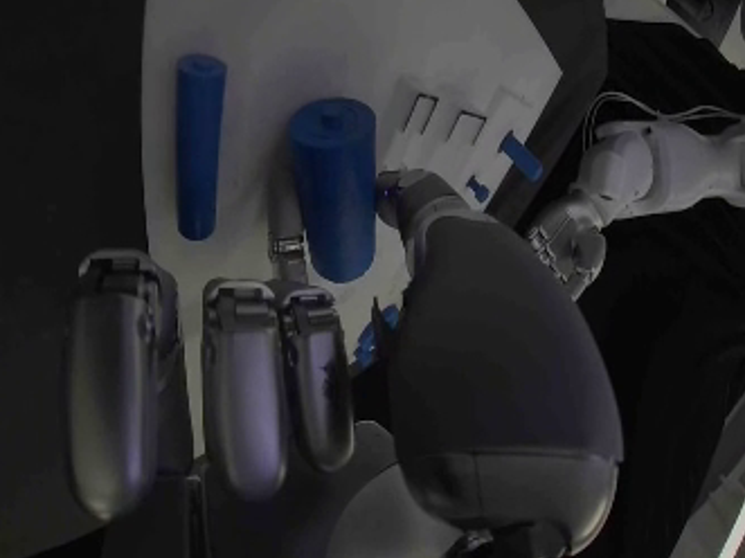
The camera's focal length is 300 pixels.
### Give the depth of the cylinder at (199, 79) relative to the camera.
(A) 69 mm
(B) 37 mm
(A) 69 mm

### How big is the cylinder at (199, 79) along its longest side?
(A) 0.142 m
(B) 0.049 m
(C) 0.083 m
(B) 0.049 m

